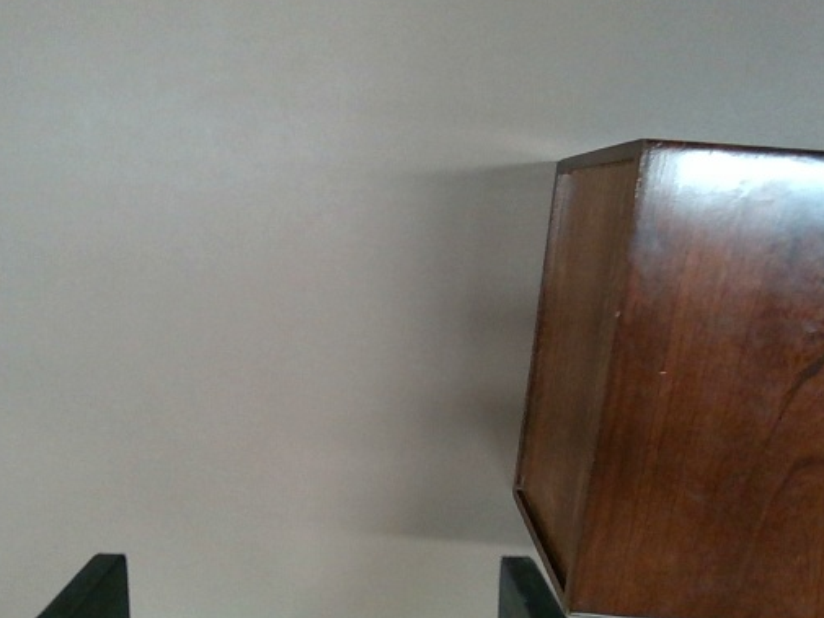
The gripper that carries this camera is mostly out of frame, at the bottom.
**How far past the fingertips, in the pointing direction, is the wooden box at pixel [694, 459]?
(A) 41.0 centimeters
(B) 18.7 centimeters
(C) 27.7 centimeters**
(C) 27.7 centimeters

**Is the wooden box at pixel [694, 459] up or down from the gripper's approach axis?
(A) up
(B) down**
(B) down

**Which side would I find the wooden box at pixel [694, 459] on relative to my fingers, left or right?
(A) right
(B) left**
(A) right

